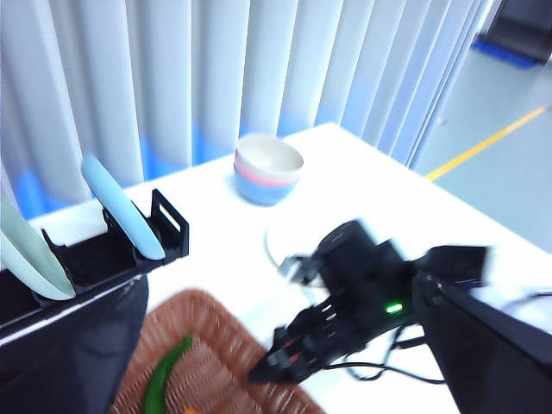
gap fingertips the cucumber at (165, 383) ... 0.055 meters
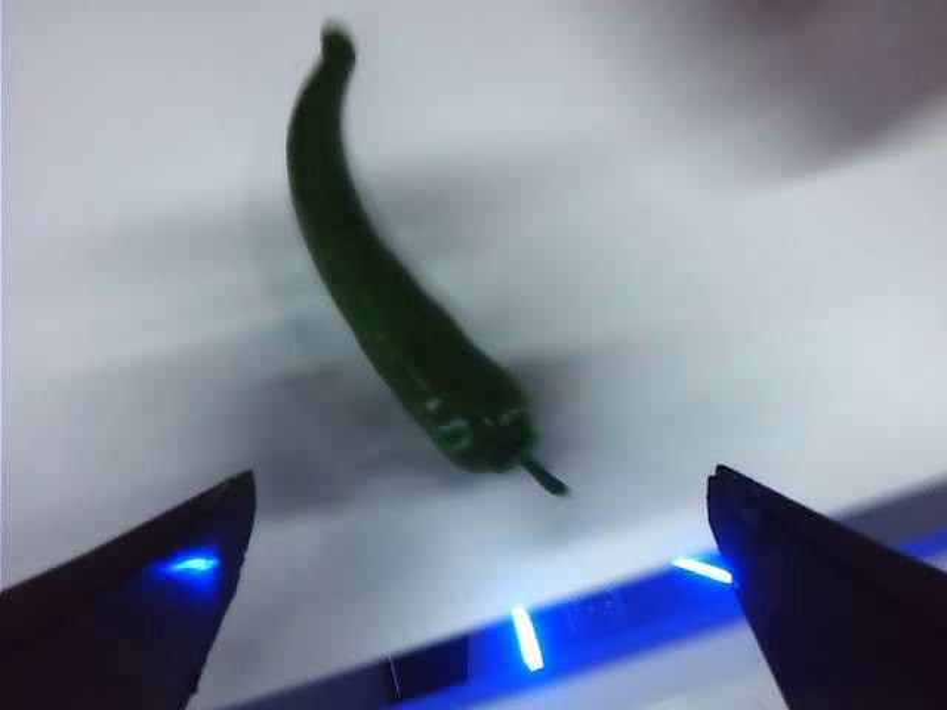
gap fingertips the cucumber at (392, 303) ... 0.085 meters
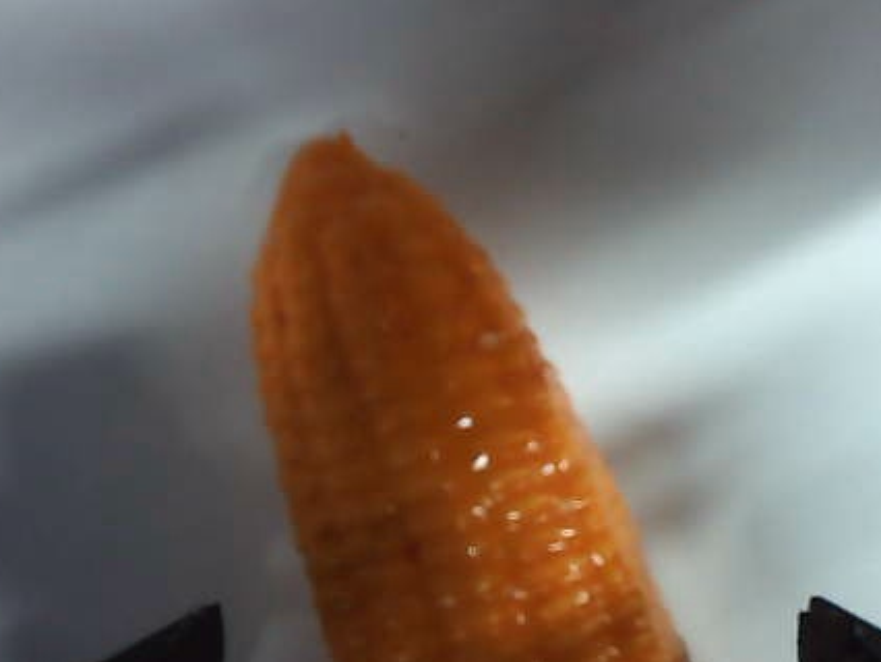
gap fingertips the corn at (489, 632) ... 0.012 meters
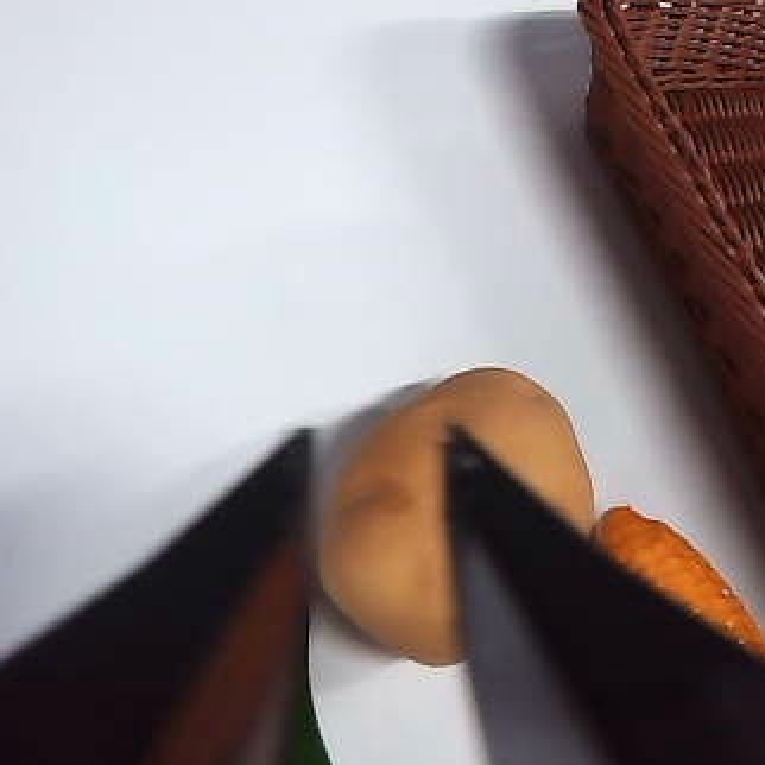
gap fingertips the potato at (419, 495) ... 0.153 meters
